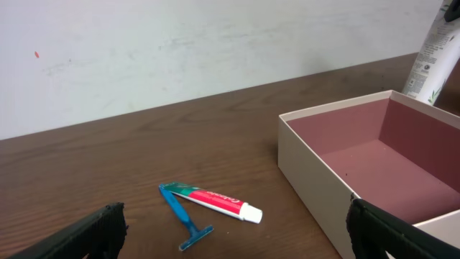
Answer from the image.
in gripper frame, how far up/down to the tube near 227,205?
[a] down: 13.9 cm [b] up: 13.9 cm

[a]

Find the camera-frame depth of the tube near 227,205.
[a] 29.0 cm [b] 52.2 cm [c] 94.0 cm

[a]

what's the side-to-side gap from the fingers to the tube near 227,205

Left: 0.5 cm

